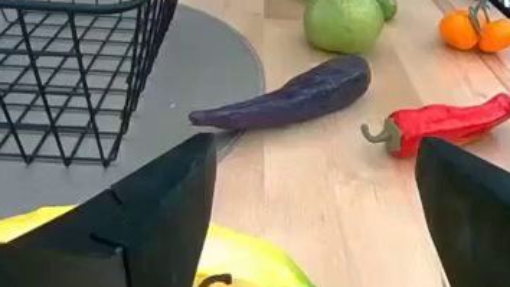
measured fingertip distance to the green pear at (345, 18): 37.5 cm
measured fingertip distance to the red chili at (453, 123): 28.4 cm
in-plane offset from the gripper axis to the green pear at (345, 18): 5.8 cm right and 5.1 cm down
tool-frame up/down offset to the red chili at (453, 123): 10.3 cm down
